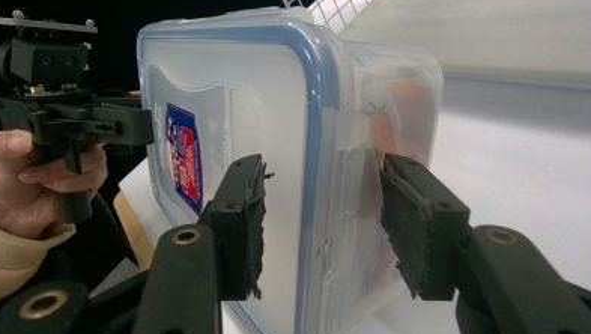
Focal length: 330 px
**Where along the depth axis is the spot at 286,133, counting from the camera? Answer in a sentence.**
The depth of the spot at 286,133 is 9.7 cm.

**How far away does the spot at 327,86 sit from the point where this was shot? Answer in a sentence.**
In this image, the depth of the spot at 327,86 is roughly 8.1 cm.

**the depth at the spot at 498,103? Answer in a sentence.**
Judging by eye, the spot at 498,103 is 25.2 cm from the camera.

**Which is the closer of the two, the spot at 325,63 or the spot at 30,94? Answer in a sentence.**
Of the two, the spot at 325,63 and the spot at 30,94, the one nearest the camera is the spot at 325,63.

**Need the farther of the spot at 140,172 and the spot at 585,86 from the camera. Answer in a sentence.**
As for the spot at 140,172 and the spot at 585,86, the farther away is the spot at 140,172.

